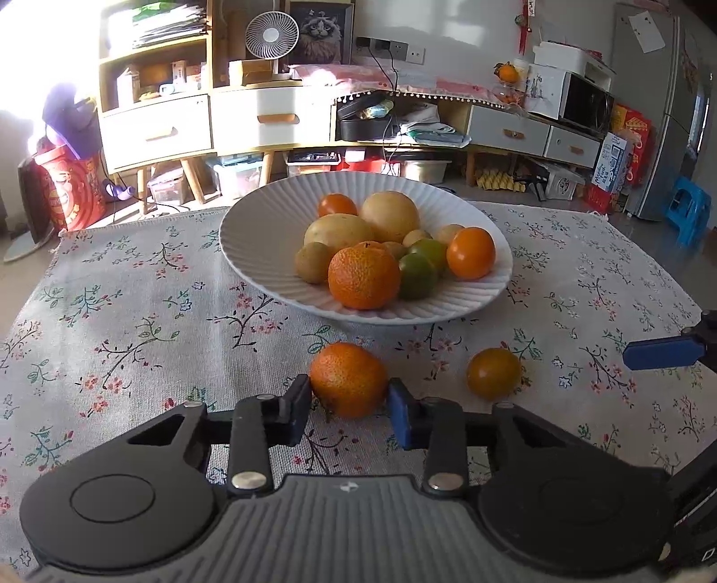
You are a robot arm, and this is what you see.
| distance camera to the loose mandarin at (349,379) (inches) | 5.4 |
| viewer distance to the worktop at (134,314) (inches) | 7.7 |
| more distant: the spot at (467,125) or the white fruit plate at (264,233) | spot at (467,125) |
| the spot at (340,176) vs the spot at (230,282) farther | spot at (340,176) |
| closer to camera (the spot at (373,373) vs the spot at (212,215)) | spot at (373,373) |
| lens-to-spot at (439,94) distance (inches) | 39.1 |
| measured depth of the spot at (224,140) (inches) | 36.0 |
